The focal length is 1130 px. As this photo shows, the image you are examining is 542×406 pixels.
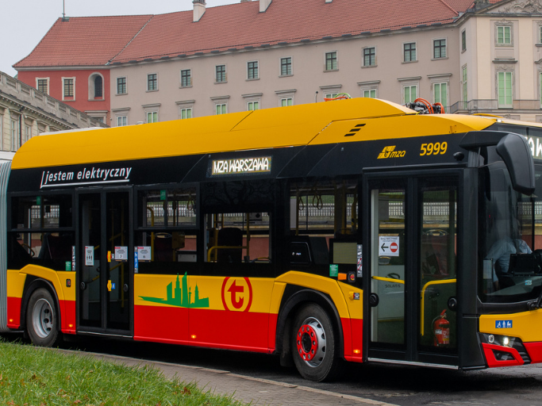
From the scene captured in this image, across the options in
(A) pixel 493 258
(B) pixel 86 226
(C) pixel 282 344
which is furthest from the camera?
(B) pixel 86 226

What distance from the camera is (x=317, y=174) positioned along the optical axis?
11848 mm

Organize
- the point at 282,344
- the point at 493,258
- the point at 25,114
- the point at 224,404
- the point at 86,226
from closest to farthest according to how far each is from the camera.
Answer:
the point at 224,404 → the point at 493,258 → the point at 282,344 → the point at 86,226 → the point at 25,114

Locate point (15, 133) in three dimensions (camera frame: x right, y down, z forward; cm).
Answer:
(-1341, -367, 6101)

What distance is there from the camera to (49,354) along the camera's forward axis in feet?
39.3

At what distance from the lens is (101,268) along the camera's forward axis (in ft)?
48.5

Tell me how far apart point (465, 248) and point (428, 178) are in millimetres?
835

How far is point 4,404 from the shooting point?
26.9 feet

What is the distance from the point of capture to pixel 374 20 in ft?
257

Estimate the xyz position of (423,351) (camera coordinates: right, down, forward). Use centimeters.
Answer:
(146, 143, 1071)

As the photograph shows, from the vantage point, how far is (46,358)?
11.3 meters

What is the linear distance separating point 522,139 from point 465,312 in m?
1.71

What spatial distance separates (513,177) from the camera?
31.6 feet

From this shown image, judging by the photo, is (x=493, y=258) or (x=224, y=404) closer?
(x=224, y=404)

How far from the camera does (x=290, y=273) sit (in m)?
12.0

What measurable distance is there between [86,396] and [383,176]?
3.83 m

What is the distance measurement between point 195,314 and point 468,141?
4469 mm

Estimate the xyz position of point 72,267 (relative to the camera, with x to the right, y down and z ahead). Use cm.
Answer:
(-261, 86, 1524)

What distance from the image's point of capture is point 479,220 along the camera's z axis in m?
10.2

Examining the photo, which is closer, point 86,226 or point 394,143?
point 394,143

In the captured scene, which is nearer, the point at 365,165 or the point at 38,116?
the point at 365,165

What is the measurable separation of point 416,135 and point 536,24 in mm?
63710

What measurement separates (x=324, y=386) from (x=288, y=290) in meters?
1.21
